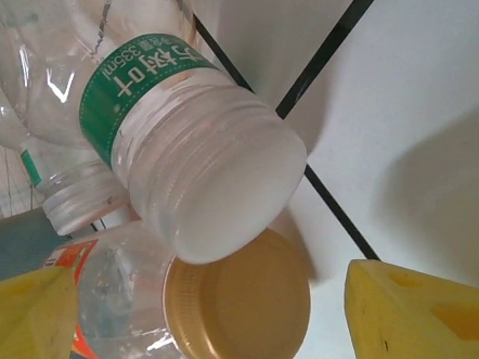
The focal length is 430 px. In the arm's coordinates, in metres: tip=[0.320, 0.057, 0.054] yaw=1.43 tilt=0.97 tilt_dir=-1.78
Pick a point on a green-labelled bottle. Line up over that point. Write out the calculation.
Green-labelled bottle: at (146, 94)
Going straight down, the gripper lands at: (339, 216)
Error right in the picture ≈ -0.026 m
Error up in the picture ≈ 0.037 m
Picture right, in the arm's axes = (cos(yaw), sin(yaw)) = (cos(1.43), sin(1.43)) = (0.140, 0.990)
Picture up, in the arm's axes = (-sin(yaw), cos(yaw)) = (-0.990, 0.140)
Move = error right × picture right + error up × picture up = -0.026 × (0.140, 0.990) + 0.037 × (-0.990, 0.140) = (-0.040, -0.021) m
Target = tip + move = (0.320, 0.057) + (-0.040, -0.021) = (0.280, 0.036) m
Length of the move = √((-0.040)² + (-0.021)²) = 0.045 m
Lined up before the move (within 0.02 m)? 0.045 ≥ 0.02, so no
